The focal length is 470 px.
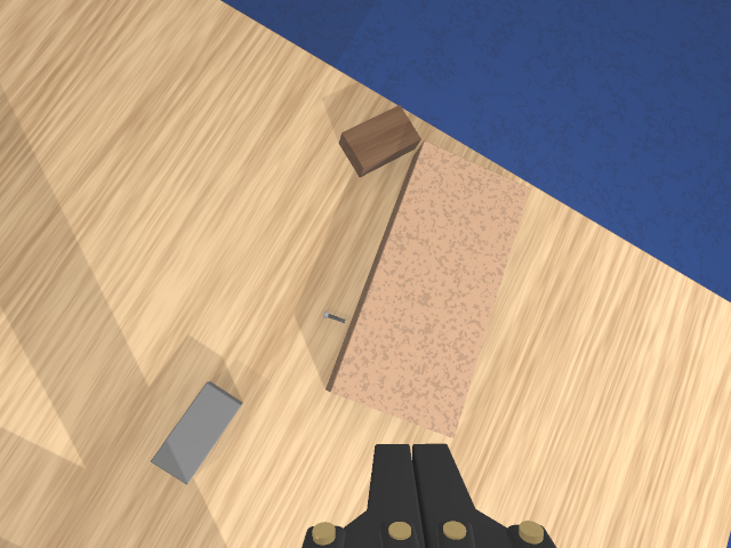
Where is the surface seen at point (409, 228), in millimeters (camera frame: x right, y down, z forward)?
(38, -39, 408)

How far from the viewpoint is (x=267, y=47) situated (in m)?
0.45

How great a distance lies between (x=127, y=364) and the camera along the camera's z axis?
1.244 feet

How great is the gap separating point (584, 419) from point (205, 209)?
1.317 ft

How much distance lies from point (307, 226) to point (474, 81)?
1.25m

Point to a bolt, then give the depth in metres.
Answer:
(334, 317), 0.413 metres

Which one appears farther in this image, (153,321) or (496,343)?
(496,343)

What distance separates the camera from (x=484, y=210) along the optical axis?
425 mm

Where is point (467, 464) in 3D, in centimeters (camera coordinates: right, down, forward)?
(9.1, 16.9, 41.7)

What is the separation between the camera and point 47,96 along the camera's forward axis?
0.41m

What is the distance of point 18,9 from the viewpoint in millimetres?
415

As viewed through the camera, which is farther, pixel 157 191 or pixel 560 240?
pixel 560 240

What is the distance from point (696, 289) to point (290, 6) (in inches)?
52.99

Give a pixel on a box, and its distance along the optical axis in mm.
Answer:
[431,291], 401 mm

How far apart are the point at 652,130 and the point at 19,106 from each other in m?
1.75

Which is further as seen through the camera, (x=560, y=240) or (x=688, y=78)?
(x=688, y=78)

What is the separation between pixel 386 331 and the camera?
1.271 feet

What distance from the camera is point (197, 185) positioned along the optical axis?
41.6 centimetres

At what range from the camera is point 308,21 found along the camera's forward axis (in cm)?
140.2

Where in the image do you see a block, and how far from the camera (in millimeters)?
(197, 433), 360 millimeters
